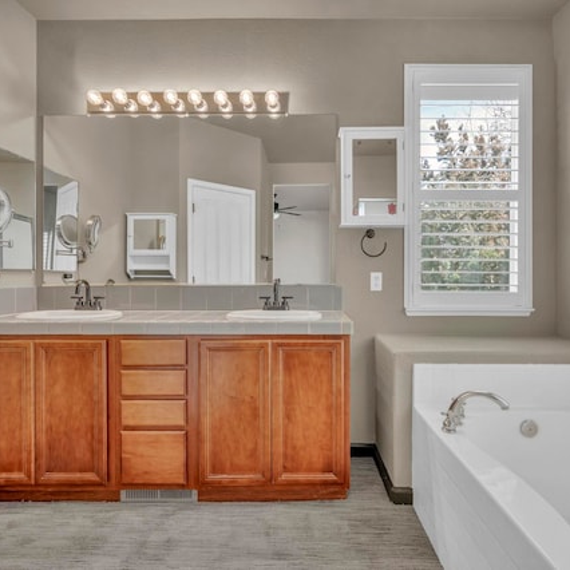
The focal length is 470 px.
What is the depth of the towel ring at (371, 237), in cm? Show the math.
Opposite edges: (372, 228), (372, 258)
Actual size: about 18.9 cm
Size in the image = 258 - 228 = 30 px
Distance from the camera = focal length * actual size / size in the image = 470 * 18.9 / 30 = 296.1 cm
